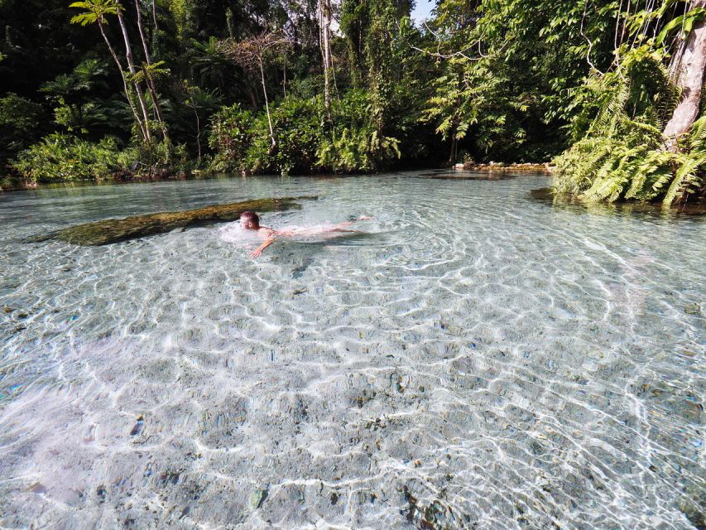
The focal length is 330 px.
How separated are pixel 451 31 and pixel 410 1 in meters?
23.4

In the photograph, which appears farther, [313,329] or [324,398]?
[313,329]

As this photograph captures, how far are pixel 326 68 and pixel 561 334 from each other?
17.5m

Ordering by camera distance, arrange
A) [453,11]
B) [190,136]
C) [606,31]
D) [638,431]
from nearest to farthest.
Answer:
1. [638,431]
2. [606,31]
3. [453,11]
4. [190,136]

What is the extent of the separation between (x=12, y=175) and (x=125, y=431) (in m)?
21.2

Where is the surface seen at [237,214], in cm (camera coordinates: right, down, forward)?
(-253, -112, 729)

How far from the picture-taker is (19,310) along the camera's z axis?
322 cm

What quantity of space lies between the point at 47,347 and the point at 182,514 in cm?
212

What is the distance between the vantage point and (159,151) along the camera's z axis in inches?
697

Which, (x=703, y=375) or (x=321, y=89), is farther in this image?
(x=321, y=89)

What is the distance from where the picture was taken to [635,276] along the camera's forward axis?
11.8 ft

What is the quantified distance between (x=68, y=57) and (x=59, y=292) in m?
27.0

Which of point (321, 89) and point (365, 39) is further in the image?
point (321, 89)

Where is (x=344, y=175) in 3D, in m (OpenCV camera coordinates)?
(-0.40, -4.31, 15.92)

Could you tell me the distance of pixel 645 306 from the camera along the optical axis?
2975 millimetres

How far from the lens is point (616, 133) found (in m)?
7.58

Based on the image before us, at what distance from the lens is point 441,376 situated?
224 centimetres

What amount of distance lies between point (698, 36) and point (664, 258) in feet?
19.0

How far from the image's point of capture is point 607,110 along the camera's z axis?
7797 mm

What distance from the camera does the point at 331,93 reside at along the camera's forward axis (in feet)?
59.1

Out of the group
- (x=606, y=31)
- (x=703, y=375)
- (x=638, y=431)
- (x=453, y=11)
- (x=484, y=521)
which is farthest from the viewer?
(x=453, y=11)

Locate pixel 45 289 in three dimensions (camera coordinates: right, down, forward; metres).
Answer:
(-3.41, 0.27, 3.67)

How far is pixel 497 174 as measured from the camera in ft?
48.1
